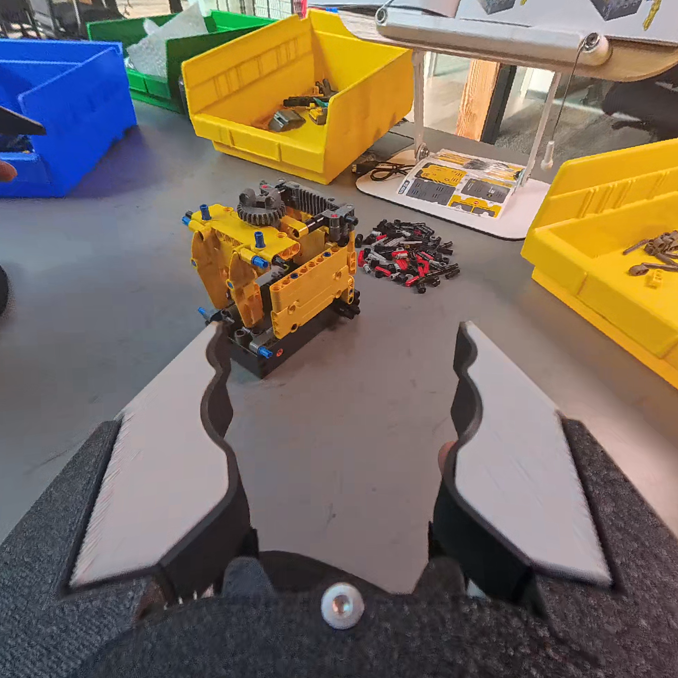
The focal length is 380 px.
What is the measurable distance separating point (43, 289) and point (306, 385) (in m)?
0.259

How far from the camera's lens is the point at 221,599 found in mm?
51

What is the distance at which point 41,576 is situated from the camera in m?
0.057

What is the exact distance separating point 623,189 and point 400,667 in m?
0.433

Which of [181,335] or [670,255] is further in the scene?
[670,255]

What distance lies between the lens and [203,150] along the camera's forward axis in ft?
1.903

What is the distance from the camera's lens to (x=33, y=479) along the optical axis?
22.2cm

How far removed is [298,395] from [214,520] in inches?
7.90

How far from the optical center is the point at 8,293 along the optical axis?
34.1 cm

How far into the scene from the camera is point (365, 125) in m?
0.517

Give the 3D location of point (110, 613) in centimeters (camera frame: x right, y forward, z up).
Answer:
(-3.2, 5.3, -3.9)

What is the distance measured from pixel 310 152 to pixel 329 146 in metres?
0.023

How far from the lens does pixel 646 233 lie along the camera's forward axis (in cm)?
40.2

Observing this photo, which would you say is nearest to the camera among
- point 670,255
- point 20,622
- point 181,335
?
point 20,622

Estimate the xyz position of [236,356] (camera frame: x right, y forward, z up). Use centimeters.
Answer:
(-7.4, 27.9, -1.3)

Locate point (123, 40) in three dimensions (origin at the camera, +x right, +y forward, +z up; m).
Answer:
(-0.397, 0.749, 0.550)

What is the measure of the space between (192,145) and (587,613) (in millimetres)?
675

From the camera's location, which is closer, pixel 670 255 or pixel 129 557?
pixel 129 557

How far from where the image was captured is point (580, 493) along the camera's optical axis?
0.069 meters

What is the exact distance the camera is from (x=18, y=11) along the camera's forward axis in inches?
76.49

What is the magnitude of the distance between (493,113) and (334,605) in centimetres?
231.6

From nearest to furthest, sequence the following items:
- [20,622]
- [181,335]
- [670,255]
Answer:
[20,622]
[181,335]
[670,255]
